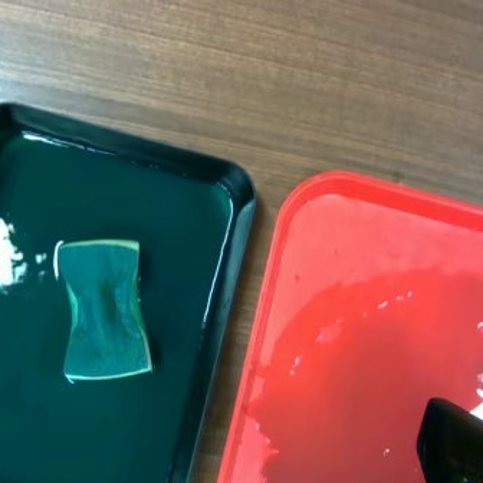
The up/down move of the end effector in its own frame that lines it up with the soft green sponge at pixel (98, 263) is 0.061 m down.
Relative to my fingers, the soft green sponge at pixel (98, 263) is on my left.
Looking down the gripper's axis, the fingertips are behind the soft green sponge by 0.195 m.
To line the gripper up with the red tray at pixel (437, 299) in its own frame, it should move 0.188 m right and 0.108 m down.
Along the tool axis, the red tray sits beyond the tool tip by 0.230 m.
